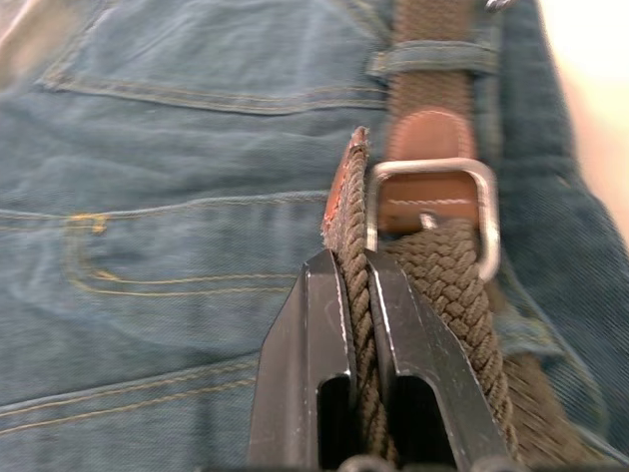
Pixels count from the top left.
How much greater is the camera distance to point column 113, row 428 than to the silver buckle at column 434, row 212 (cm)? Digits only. 2.1
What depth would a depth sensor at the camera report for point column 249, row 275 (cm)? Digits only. 14.1
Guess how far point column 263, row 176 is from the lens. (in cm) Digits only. 16.4
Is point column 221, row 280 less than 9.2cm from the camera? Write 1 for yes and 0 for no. 0
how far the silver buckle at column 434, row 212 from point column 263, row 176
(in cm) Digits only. 7.8
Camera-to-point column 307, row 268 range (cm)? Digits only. 7.7
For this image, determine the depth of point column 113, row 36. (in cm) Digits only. 23.0
